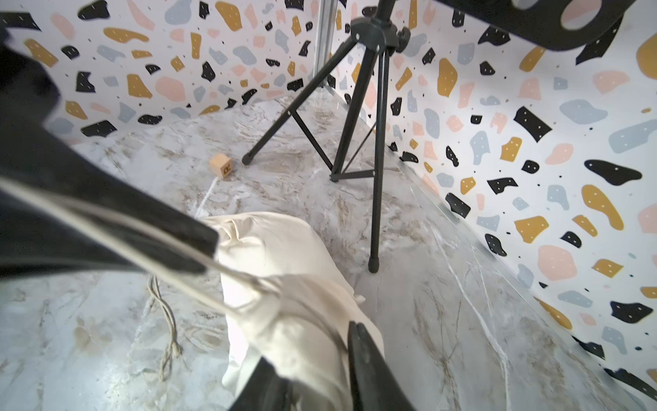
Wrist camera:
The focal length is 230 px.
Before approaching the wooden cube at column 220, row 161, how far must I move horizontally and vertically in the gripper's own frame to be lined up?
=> 201mm to the left and 41mm down
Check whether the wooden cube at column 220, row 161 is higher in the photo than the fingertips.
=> yes
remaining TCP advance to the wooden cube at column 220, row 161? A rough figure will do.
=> 363mm
